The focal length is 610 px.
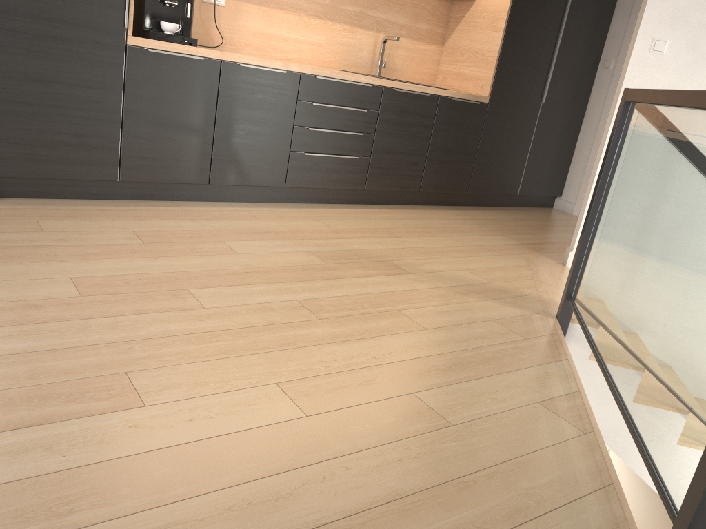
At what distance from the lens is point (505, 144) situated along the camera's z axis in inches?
189

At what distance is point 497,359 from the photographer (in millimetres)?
2193

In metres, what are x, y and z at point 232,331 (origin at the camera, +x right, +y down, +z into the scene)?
(-0.40, 0.22, 2.04)

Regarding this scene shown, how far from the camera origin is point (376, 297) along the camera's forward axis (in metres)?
2.57

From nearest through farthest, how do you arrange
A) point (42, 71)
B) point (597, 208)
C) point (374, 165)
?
1. point (597, 208)
2. point (42, 71)
3. point (374, 165)

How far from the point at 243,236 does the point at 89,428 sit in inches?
67.9

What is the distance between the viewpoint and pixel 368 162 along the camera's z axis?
411cm

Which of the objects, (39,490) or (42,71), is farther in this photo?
(42,71)

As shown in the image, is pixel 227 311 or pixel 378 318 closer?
pixel 227 311

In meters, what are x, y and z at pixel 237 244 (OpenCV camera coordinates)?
(-0.56, -0.10, 2.94)

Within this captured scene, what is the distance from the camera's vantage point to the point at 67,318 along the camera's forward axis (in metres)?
1.93

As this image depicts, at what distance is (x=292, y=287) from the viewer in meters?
2.52

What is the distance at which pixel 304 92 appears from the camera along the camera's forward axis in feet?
12.0

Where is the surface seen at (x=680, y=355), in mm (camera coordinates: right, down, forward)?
(785, 219, 1467)

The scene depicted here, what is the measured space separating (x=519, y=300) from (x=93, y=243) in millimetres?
1922

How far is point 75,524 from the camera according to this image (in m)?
1.16

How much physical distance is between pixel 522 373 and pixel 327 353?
2.25ft

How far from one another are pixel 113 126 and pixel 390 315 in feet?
5.84

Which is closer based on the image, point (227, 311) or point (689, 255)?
point (689, 255)

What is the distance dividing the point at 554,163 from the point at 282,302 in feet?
12.0

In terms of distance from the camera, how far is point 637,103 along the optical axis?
230cm

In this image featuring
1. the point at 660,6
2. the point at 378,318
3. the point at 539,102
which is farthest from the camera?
the point at 539,102

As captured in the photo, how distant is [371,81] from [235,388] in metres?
2.70
